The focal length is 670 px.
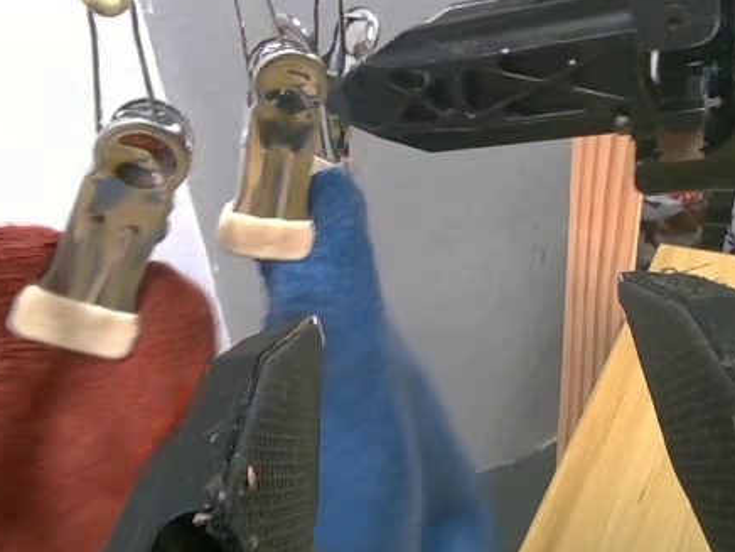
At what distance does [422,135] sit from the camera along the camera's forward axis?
146 mm

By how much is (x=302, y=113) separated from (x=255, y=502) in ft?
0.28

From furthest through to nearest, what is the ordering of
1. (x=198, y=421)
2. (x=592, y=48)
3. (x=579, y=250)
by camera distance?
(x=579, y=250), (x=592, y=48), (x=198, y=421)

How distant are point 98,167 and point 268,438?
0.225 ft

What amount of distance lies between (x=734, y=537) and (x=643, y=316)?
3.5 cm

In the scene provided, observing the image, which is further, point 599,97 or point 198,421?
point 599,97

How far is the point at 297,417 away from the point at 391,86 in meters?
0.08

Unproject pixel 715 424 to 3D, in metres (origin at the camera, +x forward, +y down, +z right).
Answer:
(0.070, 0.016, 0.039)

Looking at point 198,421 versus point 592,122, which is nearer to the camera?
point 198,421

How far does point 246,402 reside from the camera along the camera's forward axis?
0.251 feet

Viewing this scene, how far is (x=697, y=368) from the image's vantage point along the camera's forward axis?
2.92 inches

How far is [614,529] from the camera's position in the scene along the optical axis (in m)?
0.29

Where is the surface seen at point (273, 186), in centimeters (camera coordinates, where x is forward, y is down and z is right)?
(14.3, -1.9, -1.9)

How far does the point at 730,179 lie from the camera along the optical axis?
12.8 centimetres

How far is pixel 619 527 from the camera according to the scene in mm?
290

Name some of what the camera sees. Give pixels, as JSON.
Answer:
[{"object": "blue sock", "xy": [373, 438]}]

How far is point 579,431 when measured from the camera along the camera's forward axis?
1.130 ft

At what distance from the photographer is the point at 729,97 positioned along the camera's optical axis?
0.12 metres
